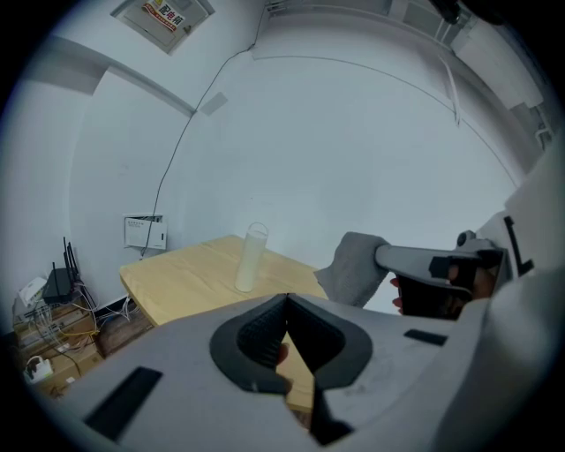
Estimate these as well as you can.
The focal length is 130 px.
Not the pixel distance, the real one: how far is the spot at (350,184) from the spot at (286,225)? A rough figure will do.
Answer:
I get 0.39 m.
what's the real distance the spot at (190,134) to the spot at (377,163)
A rough figure will do.
Answer:
They're about 1.23 m apart.
In this picture, how far from the camera is the spot at (350,154)? A rough figure will do.
Answer:
About 0.59 m.
Along the viewing direction, how far away is the spot at (300,202)? A rough figure will do.
Answer:
0.68 m or so.
